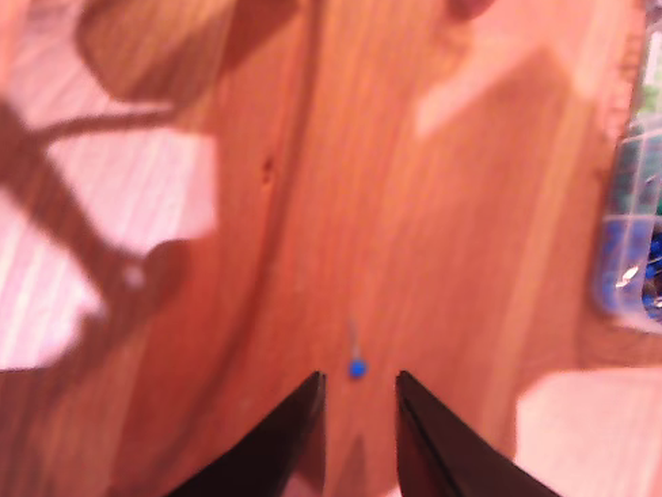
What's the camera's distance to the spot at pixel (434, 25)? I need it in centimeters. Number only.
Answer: 15.3
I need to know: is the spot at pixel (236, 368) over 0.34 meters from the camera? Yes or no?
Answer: No.
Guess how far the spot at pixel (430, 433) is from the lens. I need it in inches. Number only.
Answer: 3.9
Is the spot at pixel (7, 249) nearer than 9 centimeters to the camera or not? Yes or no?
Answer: No.
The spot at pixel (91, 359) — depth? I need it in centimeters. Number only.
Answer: 14.6
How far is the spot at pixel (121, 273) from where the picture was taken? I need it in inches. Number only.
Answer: 5.8
